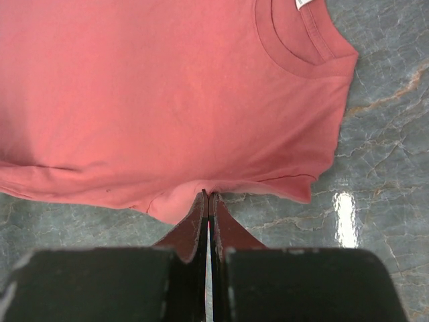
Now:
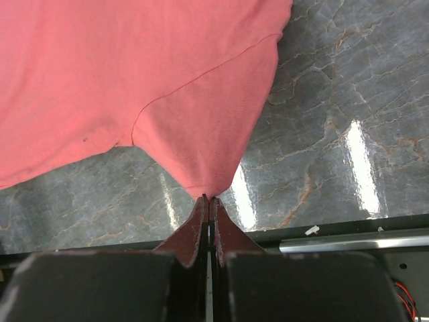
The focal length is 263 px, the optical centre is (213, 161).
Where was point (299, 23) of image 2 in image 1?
[341, 161]
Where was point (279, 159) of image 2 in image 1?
hidden
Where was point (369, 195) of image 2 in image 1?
out of view
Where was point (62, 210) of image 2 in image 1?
hidden
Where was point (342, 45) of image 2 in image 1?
[380, 195]
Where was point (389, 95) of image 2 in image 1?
[419, 258]
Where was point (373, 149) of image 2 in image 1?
hidden
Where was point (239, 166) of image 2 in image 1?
hidden
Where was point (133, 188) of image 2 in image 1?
hidden
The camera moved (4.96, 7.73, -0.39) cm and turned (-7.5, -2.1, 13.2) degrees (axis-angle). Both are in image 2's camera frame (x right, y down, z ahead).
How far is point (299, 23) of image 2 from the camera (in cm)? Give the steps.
In image 1: (341, 161)
Lens distortion: small
Without the rotation = (341, 161) rotated by (7.5, 2.1, -13.2) degrees = (348, 95)
Shift in y = 95 − 23 = 72 px
Pixels from centre = 95 − 161 = -66 px
Depth = (focal length × move down − pixels from centre × move ahead) ÷ shift = (263 × 7.73 − (-66) × (-0.39)) ÷ 72 = (2032.99 − 25.74) ÷ 72 = 2007.25 ÷ 72 = 27.9 cm
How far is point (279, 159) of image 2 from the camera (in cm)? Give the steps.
In image 1: hidden, so can't triangulate
Estimated depth ≈ 30.9 cm
